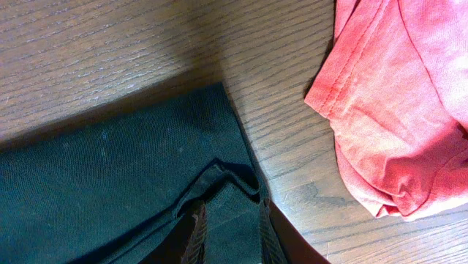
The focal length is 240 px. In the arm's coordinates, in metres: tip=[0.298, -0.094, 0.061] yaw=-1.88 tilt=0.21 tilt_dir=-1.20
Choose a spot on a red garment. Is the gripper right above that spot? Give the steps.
Red garment: at (389, 92)
Spot straight below the gripper: (215, 152)
Error right in the image ≈ 0.121 m
Error up in the image ≈ 0.040 m
Image right, in the arm's axes = (cos(yaw), sin(yaw)) = (cos(-1.88), sin(-1.88)) = (-0.304, -0.953)
Image up, in the arm's axes = (-sin(yaw), cos(yaw)) = (0.953, -0.304)
Move = error right * image right + error up * image up = 0.121 * (-0.304, -0.953) + 0.040 * (0.953, -0.304) = (0.001, -0.127) m
Goal = tip + move = (0.298, -0.094) + (0.001, -0.127) = (0.299, -0.221) m
Distance to move = sqrt(0.001^2 + (-0.127)^2) = 0.127 m
Lined up (within 0.02 m)? 0.127 >= 0.02, so no
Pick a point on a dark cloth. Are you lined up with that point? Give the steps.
Dark cloth: at (101, 186)
Spot straight below the gripper: (215, 152)
Error right in the image ≈ -0.077 m
Error up in the image ≈ -0.021 m
Image right, in the arm's axes = (cos(yaw), sin(yaw)) = (cos(-1.88), sin(-1.88)) = (-0.304, -0.953)
Image up, in the arm's axes = (-sin(yaw), cos(yaw)) = (0.953, -0.304)
Move = error right * image right + error up * image up = -0.077 * (-0.304, -0.953) + (-0.021) * (0.953, -0.304) = (0.003, 0.080) m
Goal = tip + move = (0.298, -0.094) + (0.003, 0.080) = (0.301, -0.014) m
Distance to move = sqrt(0.003^2 + 0.080^2) = 0.080 m
Lined up (within 0.02 m)? 0.080 >= 0.02, so no
